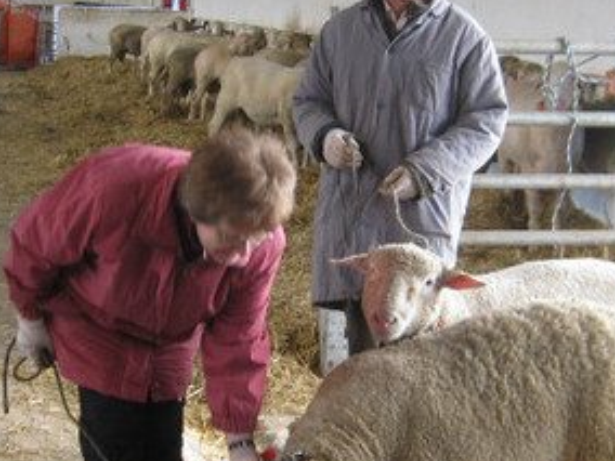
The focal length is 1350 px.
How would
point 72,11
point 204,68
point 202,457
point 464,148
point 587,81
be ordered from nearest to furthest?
point 464,148
point 202,457
point 587,81
point 204,68
point 72,11

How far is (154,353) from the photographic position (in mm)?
3442

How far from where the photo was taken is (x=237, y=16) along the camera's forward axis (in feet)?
85.5

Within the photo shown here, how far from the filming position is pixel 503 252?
8717 mm

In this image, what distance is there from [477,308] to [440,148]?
53cm

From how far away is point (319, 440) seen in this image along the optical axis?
130 inches

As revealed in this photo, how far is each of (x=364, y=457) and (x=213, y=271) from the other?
59 centimetres

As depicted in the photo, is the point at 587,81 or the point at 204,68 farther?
the point at 204,68

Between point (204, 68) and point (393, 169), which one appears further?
point (204, 68)

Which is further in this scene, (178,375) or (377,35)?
(377,35)

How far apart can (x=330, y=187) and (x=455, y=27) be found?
25.7 inches

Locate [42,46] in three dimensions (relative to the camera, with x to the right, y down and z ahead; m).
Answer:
(-5.89, -4.09, 30.12)

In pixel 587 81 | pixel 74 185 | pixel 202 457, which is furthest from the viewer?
pixel 587 81

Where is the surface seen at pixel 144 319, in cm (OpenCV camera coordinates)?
(-40, 22, 333)

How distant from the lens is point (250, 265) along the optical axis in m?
3.34

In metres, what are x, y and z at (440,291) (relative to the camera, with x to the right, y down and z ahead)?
(0.39, 0.18, 3.96)

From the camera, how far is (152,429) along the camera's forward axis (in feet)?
11.7

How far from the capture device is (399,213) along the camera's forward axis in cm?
413

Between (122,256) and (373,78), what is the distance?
1288 mm

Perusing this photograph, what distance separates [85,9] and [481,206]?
1787cm

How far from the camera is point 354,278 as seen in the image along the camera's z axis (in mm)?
4112

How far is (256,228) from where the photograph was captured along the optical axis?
9.64ft

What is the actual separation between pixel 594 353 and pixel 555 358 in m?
0.11
